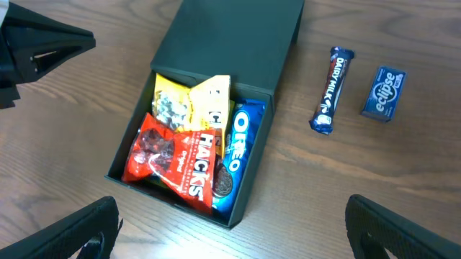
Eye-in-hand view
1. Would turning the camera to the left make the blue Eclipse box @ [379, 107] drift toward the edge of the frame?
Yes.
2. Which way, right or left, should the robot turn its wrist to bring the blue Eclipse box @ [379, 107] to the middle of the picture?
Right.
